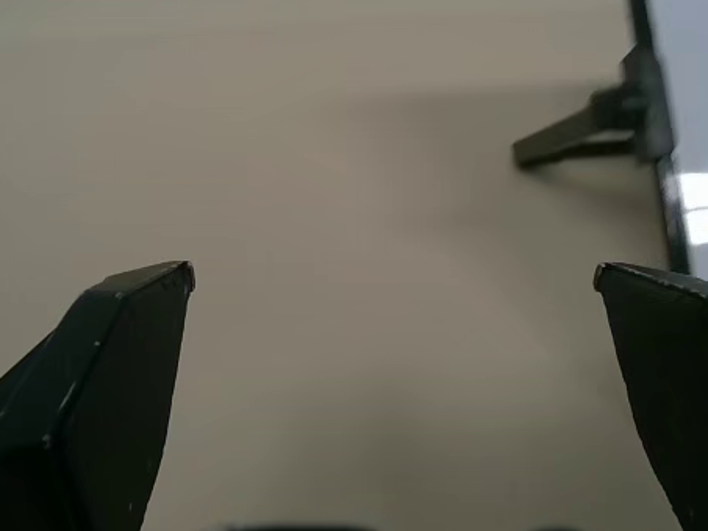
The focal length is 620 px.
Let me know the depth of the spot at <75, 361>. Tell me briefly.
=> Somewhere near 65 millimetres.
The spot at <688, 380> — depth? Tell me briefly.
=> Depth: 79 millimetres.
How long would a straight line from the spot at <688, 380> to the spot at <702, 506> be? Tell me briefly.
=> Estimated: 15 millimetres.
